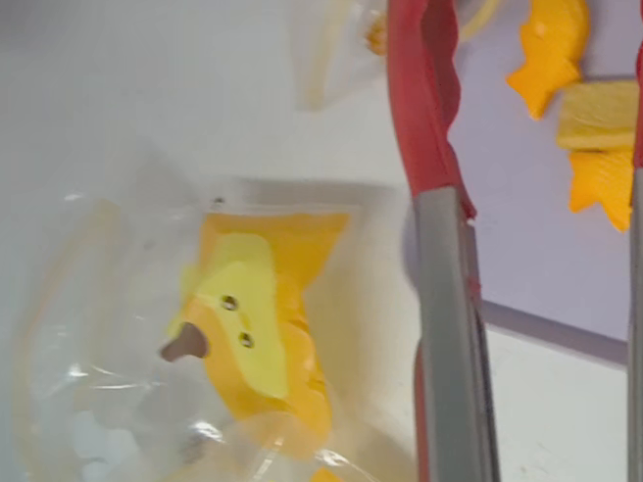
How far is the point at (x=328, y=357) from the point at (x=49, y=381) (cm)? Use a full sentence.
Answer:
The real-world distance between the point at (x=328, y=357) and the point at (x=49, y=381) is approximately 18.8 cm.
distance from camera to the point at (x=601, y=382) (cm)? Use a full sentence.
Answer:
From the viewpoint of this photo, the point at (x=601, y=382) is 27.3 cm away.
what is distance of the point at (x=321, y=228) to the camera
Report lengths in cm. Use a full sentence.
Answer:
The photo places the point at (x=321, y=228) at a depth of 33.1 cm.
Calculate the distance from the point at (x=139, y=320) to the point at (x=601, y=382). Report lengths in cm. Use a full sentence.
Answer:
The direct distance between the point at (x=139, y=320) and the point at (x=601, y=382) works out to 26.1 cm.
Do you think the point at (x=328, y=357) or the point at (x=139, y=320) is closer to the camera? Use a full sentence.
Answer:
Between the point at (x=328, y=357) and the point at (x=139, y=320), the lens is nearest to the point at (x=328, y=357).
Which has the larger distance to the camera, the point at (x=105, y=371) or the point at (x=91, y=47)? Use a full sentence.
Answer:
Looking at the point at (x=105, y=371) and the point at (x=91, y=47), the one further back is the point at (x=91, y=47).
